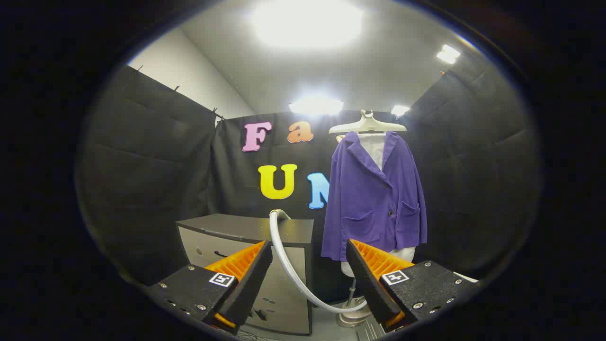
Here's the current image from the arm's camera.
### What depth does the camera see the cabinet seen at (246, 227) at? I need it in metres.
About 0.49 m from the camera.

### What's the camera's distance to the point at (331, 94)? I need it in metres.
Approximately 2.33 m.

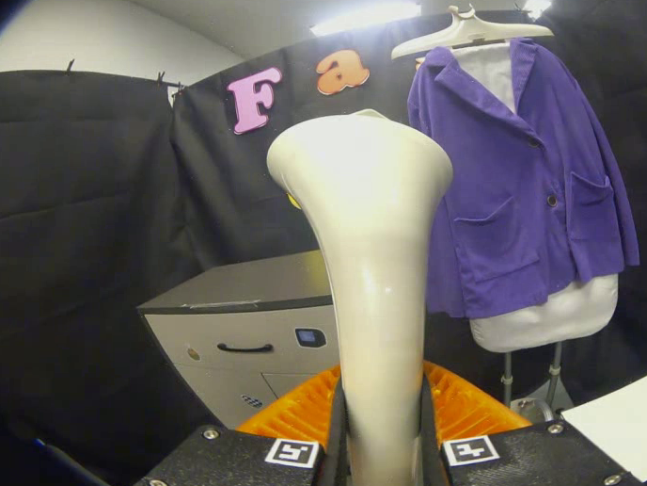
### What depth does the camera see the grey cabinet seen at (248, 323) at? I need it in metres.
About 0.46 m from the camera.

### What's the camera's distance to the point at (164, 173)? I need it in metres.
Approximately 1.12 m.

